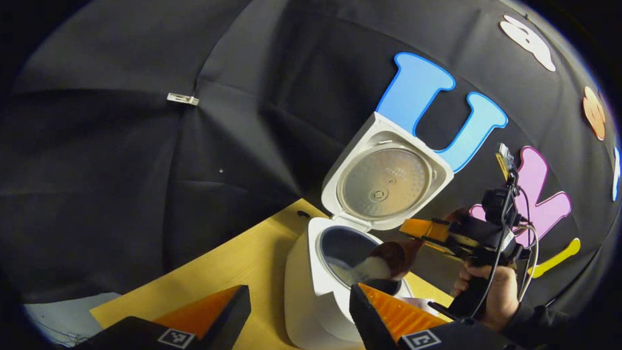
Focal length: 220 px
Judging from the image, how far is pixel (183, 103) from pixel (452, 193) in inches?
31.3 inches
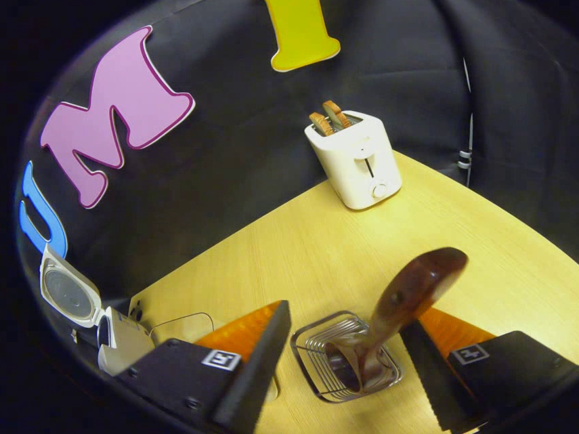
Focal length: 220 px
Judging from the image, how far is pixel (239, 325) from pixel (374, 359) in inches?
4.0 inches
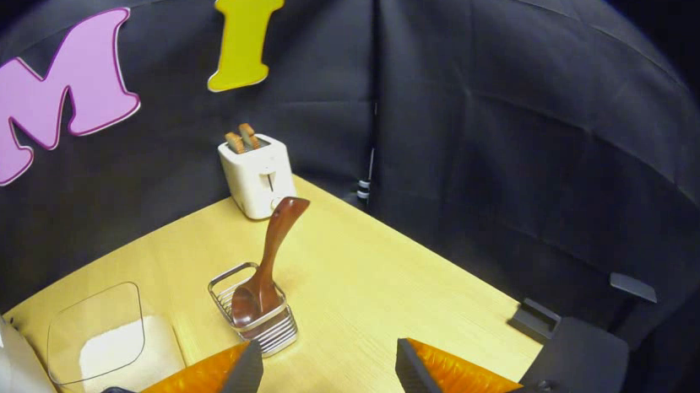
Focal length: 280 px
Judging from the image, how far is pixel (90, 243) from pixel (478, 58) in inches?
40.9 inches
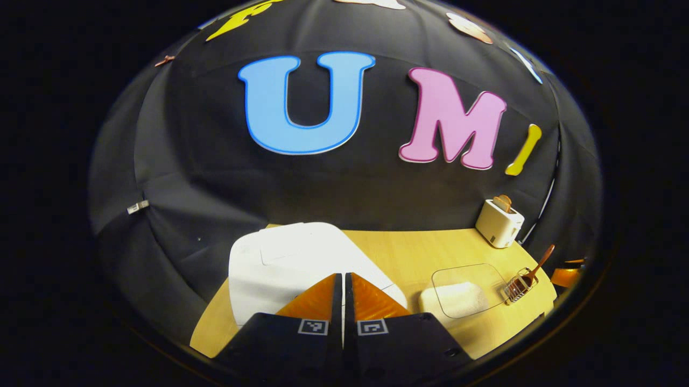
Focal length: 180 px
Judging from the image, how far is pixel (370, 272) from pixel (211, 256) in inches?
27.2 inches
